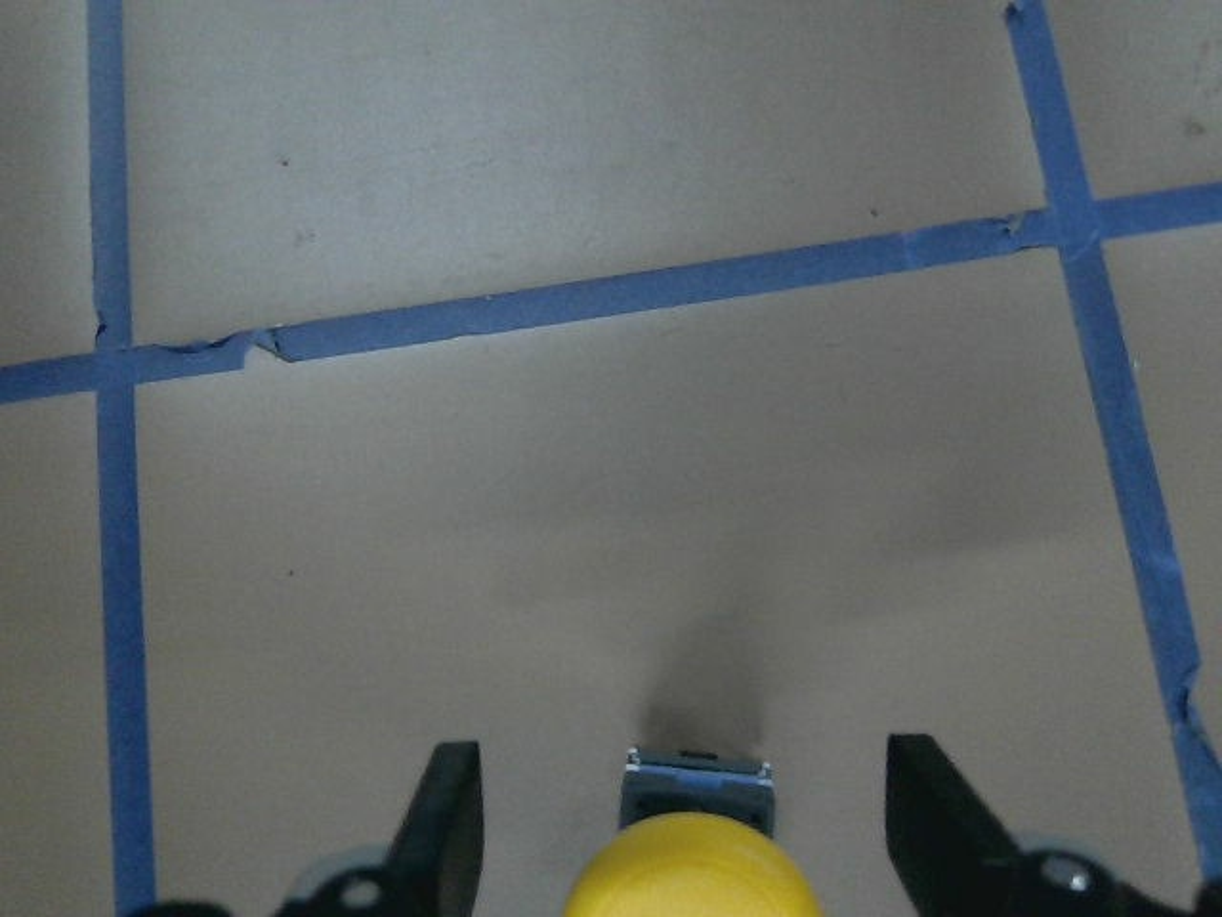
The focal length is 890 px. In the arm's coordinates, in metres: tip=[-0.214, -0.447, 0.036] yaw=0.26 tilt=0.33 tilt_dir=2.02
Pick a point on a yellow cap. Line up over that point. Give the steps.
Yellow cap: at (692, 875)
Where the gripper would land: (680, 765)
Gap right in the image ≈ 0.002 m
Gap up in the image ≈ -0.010 m
Image right, in the arm's axes = (cos(yaw), sin(yaw)) = (cos(0.26), sin(0.26)) = (0.966, 0.257)
Image up, in the arm's axes = (-sin(yaw), cos(yaw)) = (-0.257, 0.966)
Move = gap right · image right + gap up · image up = 0.002 · (0.966, 0.257) + (-0.010) · (-0.257, 0.966) = (0.005, -0.009) m
Target = tip + move = (-0.214, -0.447) + (0.005, -0.009) = (-0.209, -0.456) m
Length of the move = √(0.005² + (-0.009)²) = 0.010 m
Lined up before moving (within 0.02 m)? 0.010 < 0.02, so yes
